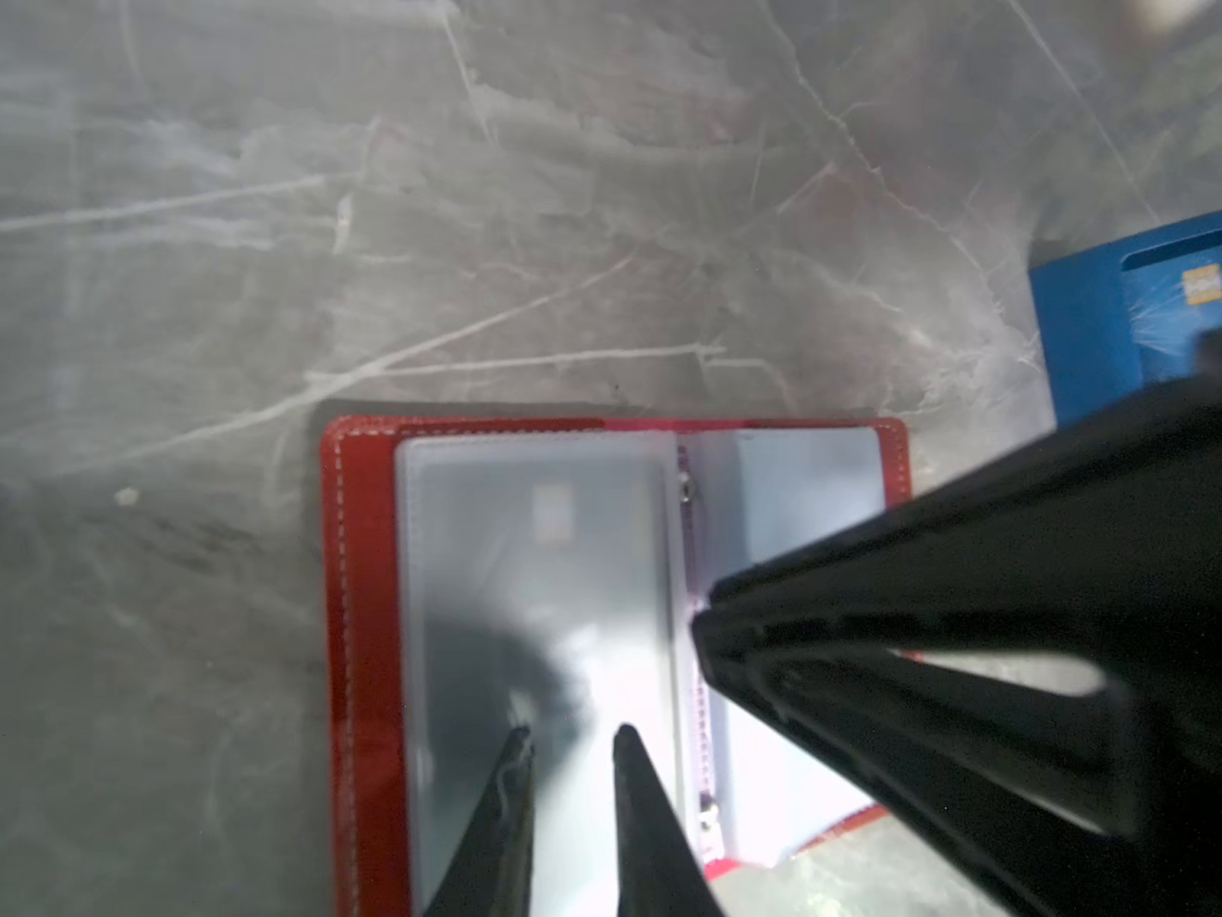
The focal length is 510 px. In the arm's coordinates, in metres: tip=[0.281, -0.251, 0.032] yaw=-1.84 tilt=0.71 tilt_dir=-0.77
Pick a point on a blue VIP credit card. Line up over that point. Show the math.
Blue VIP credit card: pixel (1168, 307)
Going straight down, the gripper lands at: (560, 719)
Gap right in the image ≈ 0.208 m
Gap up in the image ≈ 0.108 m
Image right, in the arm's axes = (cos(yaw), sin(yaw)) = (cos(-1.84), sin(-1.84)) = (-0.266, -0.964)
Image up, in the arm's axes = (-sin(yaw), cos(yaw)) = (0.964, -0.266)
Move = gap right · image right + gap up · image up = 0.208 · (-0.266, -0.964) + 0.108 · (0.964, -0.266) = (0.049, -0.229) m
Target = tip + move = (0.281, -0.251) + (0.049, -0.229) = (0.330, -0.480) m
Distance to move = √(0.049² + (-0.229)²) = 0.234 m
Lined up before the move (within 0.02 m)? 0.234 ≥ 0.02, so no
